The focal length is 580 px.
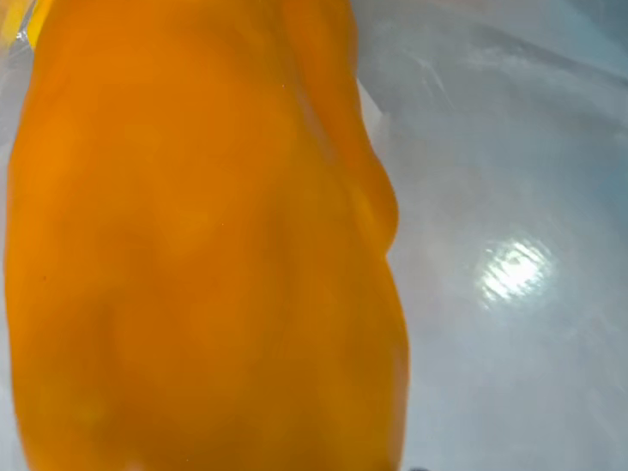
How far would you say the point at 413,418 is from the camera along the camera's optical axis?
0.925 ft

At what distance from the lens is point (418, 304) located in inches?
10.98

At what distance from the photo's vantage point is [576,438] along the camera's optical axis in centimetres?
27.9

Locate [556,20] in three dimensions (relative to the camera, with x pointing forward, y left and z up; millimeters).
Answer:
(269, -96, 86)

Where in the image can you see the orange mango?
(203,252)

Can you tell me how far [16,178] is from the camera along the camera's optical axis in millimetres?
101

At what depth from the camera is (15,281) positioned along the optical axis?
3.73 inches

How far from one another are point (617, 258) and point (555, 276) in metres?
0.023

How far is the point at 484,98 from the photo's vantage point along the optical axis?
272 mm

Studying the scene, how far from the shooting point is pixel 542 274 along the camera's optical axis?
0.905 feet

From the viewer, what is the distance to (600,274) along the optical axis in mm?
275

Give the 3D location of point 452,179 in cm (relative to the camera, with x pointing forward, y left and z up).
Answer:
(27.5, -5.6, 2.4)
